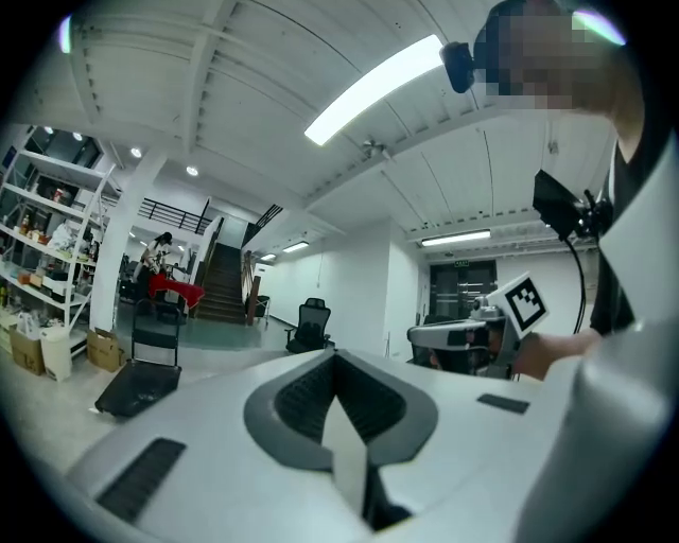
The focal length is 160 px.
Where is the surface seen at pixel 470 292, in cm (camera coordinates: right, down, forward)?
(360.6, 53.9, 359.8)

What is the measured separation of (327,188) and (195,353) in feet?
9.603

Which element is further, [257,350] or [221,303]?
[221,303]

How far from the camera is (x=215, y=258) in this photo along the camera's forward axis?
17.474ft

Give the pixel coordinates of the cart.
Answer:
(139, 384)

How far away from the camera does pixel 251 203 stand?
6.722 meters

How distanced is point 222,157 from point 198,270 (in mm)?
2486

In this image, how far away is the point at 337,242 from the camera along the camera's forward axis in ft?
12.473

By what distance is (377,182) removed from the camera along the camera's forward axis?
207.7cm

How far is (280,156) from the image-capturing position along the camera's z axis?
1778 millimetres

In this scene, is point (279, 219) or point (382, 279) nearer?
point (382, 279)

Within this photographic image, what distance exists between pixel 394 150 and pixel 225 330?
3.958 metres

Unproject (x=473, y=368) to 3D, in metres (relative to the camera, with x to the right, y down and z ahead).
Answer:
(0.191, 0.135, 0.164)

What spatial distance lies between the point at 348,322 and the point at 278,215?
2.914m

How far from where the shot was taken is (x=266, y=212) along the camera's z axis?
5.357 m

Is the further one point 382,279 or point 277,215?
point 277,215

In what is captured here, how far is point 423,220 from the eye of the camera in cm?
274.8

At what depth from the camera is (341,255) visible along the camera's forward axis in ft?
11.886
